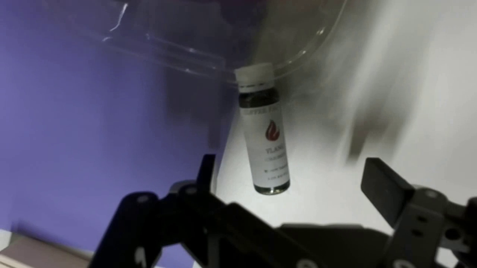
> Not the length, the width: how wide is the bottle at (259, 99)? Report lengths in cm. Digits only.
2.2
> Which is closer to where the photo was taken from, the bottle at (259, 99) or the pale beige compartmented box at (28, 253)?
bottle
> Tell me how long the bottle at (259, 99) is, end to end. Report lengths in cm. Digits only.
7.8
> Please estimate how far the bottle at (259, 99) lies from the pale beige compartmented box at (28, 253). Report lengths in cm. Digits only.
20.0
